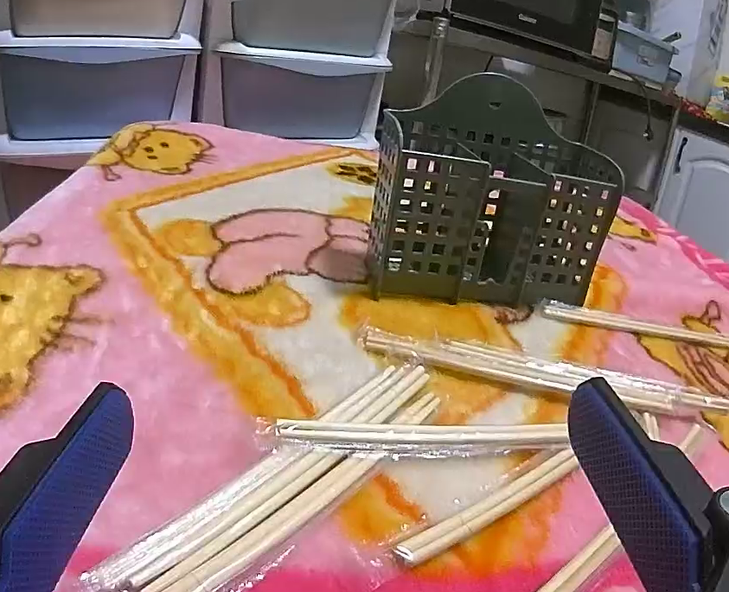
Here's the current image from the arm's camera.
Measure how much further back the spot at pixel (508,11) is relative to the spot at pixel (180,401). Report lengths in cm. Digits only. 70
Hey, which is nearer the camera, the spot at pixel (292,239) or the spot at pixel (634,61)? spot at pixel (292,239)
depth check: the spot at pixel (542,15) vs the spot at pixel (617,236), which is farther spot at pixel (542,15)
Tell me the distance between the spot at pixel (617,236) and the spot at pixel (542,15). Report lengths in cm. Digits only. 64
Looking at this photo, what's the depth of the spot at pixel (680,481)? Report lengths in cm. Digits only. 7
